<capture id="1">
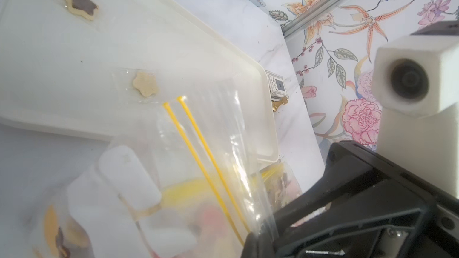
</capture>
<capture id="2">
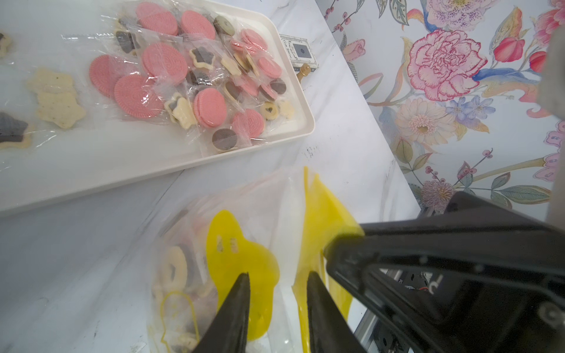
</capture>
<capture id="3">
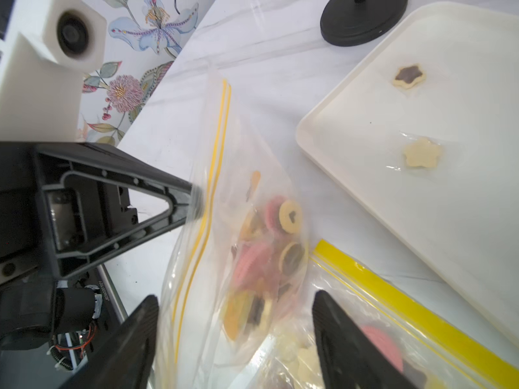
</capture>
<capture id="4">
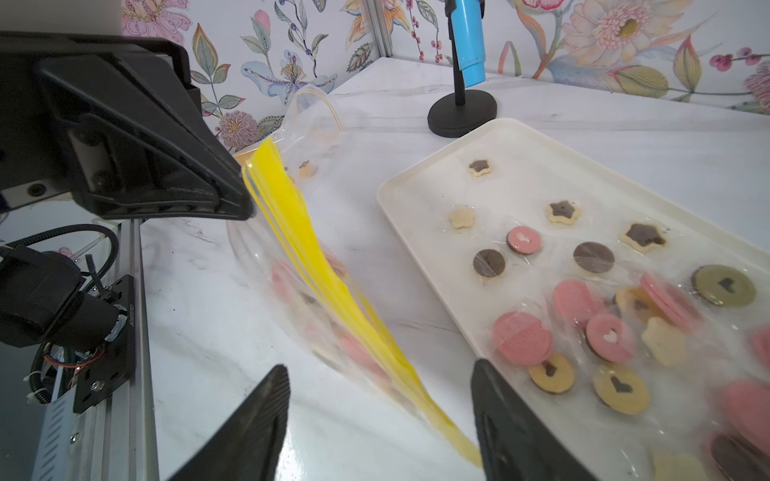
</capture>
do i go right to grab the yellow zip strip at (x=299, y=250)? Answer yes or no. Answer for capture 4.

No

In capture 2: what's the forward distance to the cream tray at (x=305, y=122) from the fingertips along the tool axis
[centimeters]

29.0 centimetres

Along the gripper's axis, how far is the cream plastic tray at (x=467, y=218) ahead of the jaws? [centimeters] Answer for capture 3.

10.0 centimetres

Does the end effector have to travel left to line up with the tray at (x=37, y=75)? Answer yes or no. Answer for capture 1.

Yes

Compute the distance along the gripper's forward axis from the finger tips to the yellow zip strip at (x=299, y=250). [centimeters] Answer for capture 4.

2.1 centimetres

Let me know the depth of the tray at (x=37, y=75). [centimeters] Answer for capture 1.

17.6 centimetres

